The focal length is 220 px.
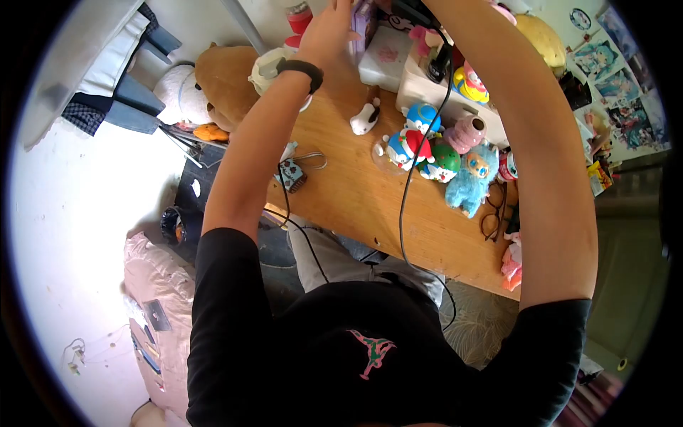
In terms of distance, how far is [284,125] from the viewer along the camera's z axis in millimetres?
273

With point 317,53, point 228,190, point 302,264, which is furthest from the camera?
point 302,264

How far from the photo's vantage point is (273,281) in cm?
120.6

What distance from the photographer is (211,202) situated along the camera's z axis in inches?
8.91

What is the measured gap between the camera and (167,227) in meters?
1.006

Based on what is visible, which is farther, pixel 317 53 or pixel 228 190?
pixel 317 53

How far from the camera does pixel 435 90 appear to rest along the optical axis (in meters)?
0.307

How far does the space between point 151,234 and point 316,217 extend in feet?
4.033

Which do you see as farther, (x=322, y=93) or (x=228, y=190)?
(x=322, y=93)

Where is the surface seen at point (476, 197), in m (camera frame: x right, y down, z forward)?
(0.268, -0.016, 0.387)

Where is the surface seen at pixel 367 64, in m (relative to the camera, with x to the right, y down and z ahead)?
(0.048, -0.292, 0.389)

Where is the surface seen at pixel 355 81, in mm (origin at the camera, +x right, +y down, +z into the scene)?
(25, -280, 442)

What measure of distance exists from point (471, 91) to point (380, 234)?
0.318 meters

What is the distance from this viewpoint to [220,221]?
0.723ft

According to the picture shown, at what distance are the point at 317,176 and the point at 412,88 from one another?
0.850 ft

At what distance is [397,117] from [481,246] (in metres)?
0.342

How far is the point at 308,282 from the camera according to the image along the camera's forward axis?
62.5cm

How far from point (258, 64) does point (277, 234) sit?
963 millimetres

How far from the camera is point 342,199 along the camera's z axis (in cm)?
45.2

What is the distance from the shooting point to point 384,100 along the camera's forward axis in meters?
0.442

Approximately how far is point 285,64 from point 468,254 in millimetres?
503

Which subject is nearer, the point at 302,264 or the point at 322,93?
the point at 322,93

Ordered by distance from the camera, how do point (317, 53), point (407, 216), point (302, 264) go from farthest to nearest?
point (302, 264)
point (407, 216)
point (317, 53)
